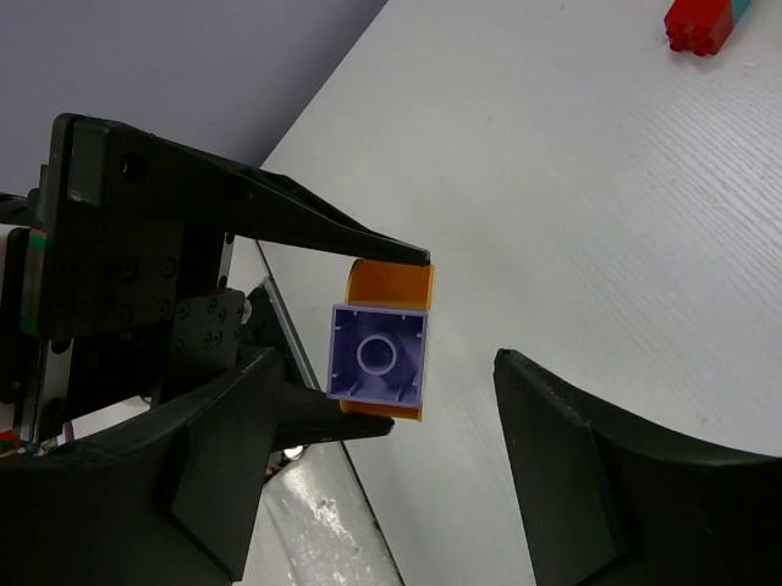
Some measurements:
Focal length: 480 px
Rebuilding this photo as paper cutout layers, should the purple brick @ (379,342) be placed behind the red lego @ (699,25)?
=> no
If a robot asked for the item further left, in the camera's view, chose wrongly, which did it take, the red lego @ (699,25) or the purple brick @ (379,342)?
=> the red lego
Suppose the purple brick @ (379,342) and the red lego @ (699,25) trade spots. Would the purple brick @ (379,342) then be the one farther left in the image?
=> no
